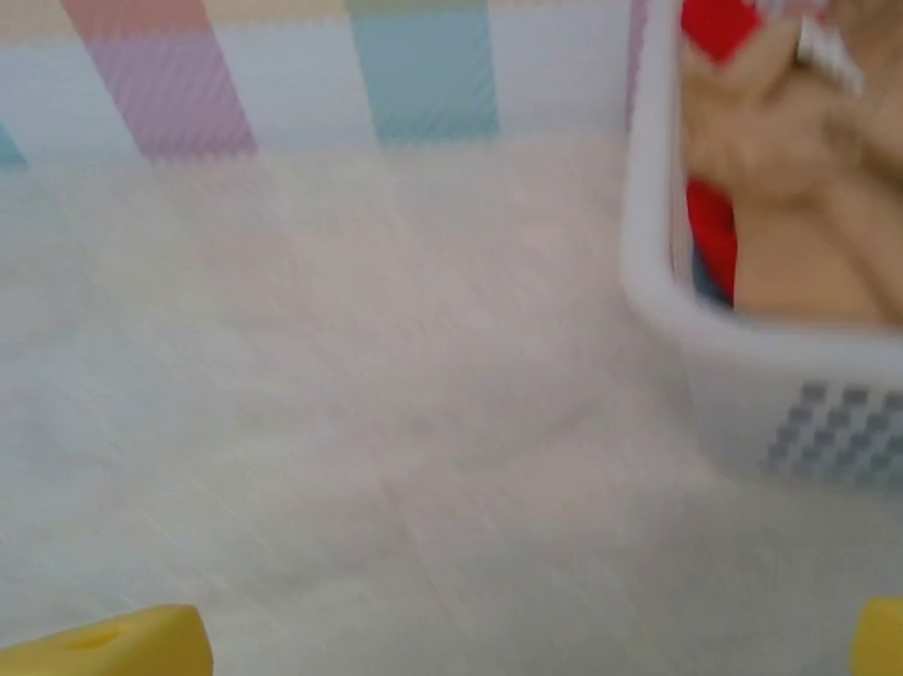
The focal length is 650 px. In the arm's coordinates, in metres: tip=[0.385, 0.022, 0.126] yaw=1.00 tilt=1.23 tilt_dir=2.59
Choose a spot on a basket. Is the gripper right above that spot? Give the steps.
Basket: at (854, 399)
Spot straight below the gripper: below the image
Gap right in the image ≈ 0.088 m
Gap up in the image ≈ 0.081 m
Image right, in the arm's axes = (cos(yaw), sin(yaw)) = (cos(1.00), sin(1.00)) = (0.540, 0.841)
Image up, in the arm's axes = (-sin(yaw), cos(yaw)) = (-0.841, 0.540)
Move = gap right * image right + gap up * image up = 0.088 * (0.540, 0.841) + 0.081 * (-0.841, 0.540) = (-0.021, 0.118) m
Goal = tip + move = (0.385, 0.022) + (-0.021, 0.118) = (0.364, 0.140) m
Distance to move = sqrt((-0.021)^2 + 0.118^2) = 0.120 m
Lined up (within 0.02 m)? 0.120 >= 0.02, so no
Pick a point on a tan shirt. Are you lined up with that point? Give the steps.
Tan shirt: at (870, 194)
Spot straight below the gripper: below the image
Gap right in the image ≈ 0.106 m
Gap up in the image ≈ 0.140 m
Image right, in the arm's axes = (cos(yaw), sin(yaw)) = (cos(1.00), sin(1.00)) = (0.540, 0.841)
Image up, in the arm's axes = (-sin(yaw), cos(yaw)) = (-0.841, 0.540)
Move = gap right * image right + gap up * image up = 0.106 * (0.540, 0.841) + 0.140 * (-0.841, 0.540) = (-0.061, 0.165) m
Goal = tip + move = (0.385, 0.022) + (-0.061, 0.165) = (0.324, 0.187) m
Distance to move = sqrt((-0.061)^2 + 0.165^2) = 0.176 m
Lined up (within 0.02 m)? 0.176 >= 0.02, so no
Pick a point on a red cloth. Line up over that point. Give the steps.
Red cloth: at (710, 227)
Spot straight below the gripper: below the image
Gap right in the image ≈ 0.071 m
Gap up in the image ≈ 0.184 m
Image right, in the arm's axes = (cos(yaw), sin(yaw)) = (cos(1.00), sin(1.00)) = (0.540, 0.841)
Image up, in the arm's axes = (-sin(yaw), cos(yaw)) = (-0.841, 0.540)
Move = gap right * image right + gap up * image up = 0.071 * (0.540, 0.841) + 0.184 * (-0.841, 0.540) = (-0.116, 0.159) m
Goal = tip + move = (0.385, 0.022) + (-0.116, 0.159) = (0.269, 0.181) m
Distance to move = sqrt((-0.116)^2 + 0.159^2) = 0.197 m
Already lined up (within 0.02 m)? 0.197 >= 0.02, so no
